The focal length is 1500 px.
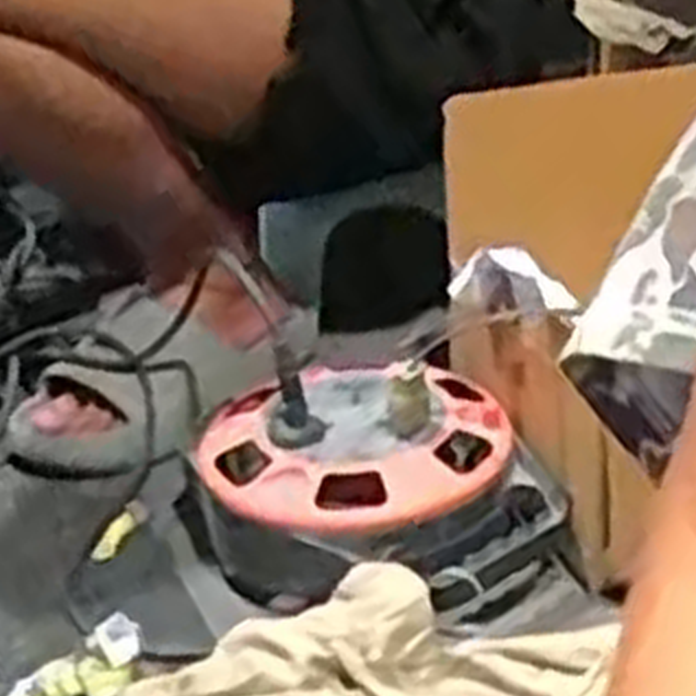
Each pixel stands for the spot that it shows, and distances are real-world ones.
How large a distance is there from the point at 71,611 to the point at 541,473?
1.032 feet

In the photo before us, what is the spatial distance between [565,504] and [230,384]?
33.1 centimetres

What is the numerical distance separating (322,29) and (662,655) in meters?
0.813

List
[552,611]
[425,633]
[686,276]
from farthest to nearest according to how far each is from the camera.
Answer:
1. [552,611]
2. [425,633]
3. [686,276]

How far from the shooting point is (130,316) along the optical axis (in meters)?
1.195

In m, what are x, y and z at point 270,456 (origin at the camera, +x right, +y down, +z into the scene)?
(-0.049, 0.070, 0.972)

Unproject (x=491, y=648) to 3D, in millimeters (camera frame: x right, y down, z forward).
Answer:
(86, 180, 892)

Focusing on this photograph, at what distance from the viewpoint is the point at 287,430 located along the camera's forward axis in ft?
3.185

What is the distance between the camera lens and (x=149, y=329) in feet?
3.907

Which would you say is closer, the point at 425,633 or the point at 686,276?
the point at 686,276

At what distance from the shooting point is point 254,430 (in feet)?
3.250

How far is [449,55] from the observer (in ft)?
3.748

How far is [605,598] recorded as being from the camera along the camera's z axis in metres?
0.935

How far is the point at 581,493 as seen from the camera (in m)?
0.932

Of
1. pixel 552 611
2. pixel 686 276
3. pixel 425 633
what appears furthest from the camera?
pixel 552 611

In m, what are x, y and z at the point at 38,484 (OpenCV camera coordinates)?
(-0.226, 0.101, 1.131)

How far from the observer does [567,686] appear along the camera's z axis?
85.4 centimetres

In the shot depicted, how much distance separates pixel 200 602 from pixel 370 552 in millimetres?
136

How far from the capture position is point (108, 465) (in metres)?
1.136

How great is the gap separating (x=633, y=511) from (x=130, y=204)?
509 millimetres

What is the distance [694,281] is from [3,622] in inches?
22.32
